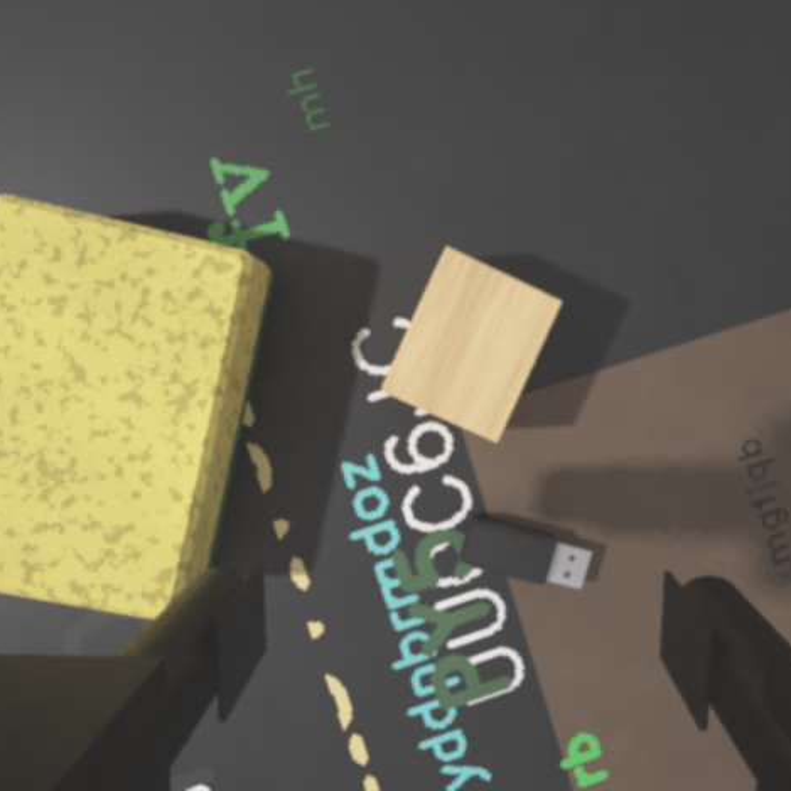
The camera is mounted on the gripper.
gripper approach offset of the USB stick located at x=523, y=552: 0.075 meters
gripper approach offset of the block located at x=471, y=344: 0.059 meters
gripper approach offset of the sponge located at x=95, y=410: 0.042 meters
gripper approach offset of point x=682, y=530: 0.091 meters
